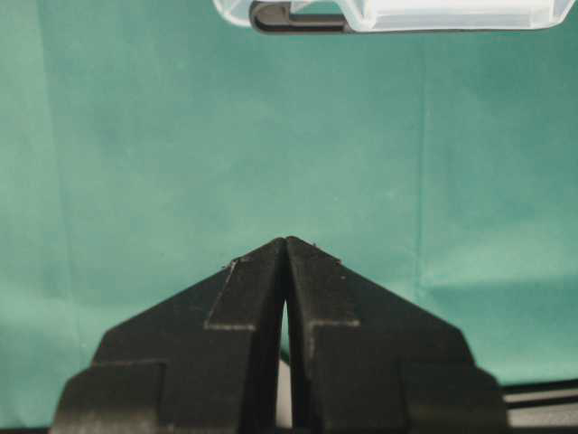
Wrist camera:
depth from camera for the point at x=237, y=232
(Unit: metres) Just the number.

0.395

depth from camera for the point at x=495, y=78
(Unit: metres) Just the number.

0.379

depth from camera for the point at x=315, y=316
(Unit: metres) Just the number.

0.092

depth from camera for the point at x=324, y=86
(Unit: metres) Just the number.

0.373

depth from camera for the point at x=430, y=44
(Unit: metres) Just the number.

0.370

